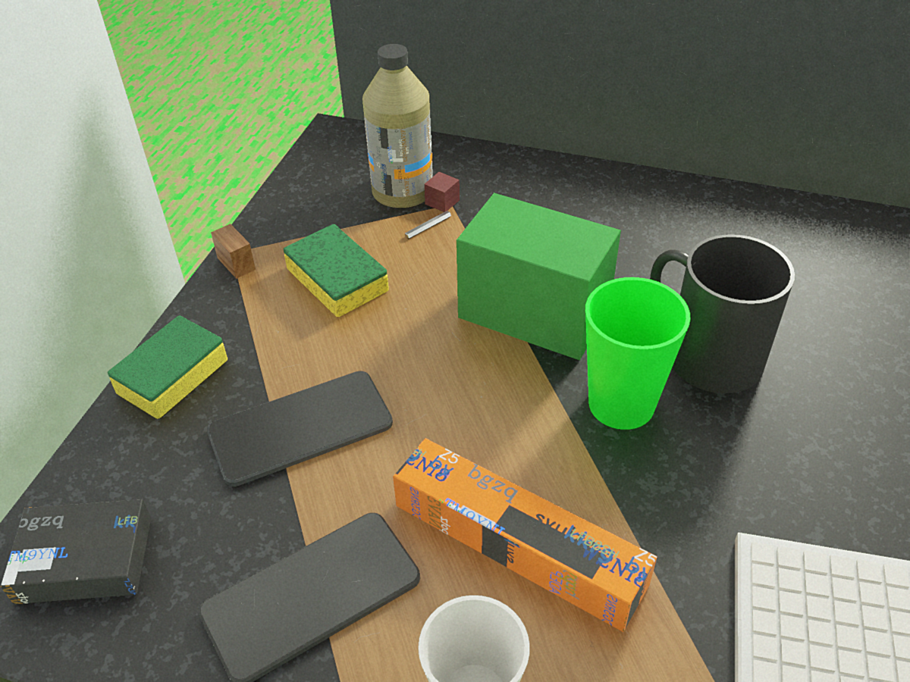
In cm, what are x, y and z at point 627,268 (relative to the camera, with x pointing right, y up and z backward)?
(17.7, 7.4, -93.5)

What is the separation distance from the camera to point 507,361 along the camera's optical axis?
33.32 inches

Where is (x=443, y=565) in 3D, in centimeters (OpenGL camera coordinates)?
(-0.9, -17.3, -69.8)

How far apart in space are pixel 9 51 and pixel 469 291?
616mm

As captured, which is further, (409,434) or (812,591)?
(409,434)

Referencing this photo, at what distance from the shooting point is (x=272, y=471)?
2.489ft

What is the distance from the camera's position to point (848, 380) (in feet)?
2.701

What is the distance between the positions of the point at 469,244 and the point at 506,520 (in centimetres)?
26.1

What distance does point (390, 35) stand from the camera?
45.51 inches

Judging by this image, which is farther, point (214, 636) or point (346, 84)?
point (346, 84)

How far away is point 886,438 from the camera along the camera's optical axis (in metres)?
0.776

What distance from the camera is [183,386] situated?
32.06 inches

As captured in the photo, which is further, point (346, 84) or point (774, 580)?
point (346, 84)

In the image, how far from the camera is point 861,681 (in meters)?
0.612

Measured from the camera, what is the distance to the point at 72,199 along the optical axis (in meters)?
1.186

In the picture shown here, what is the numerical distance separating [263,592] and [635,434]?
335mm

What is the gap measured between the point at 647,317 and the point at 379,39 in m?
0.596

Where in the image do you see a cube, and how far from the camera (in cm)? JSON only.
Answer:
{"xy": [442, 192], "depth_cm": 98.6}
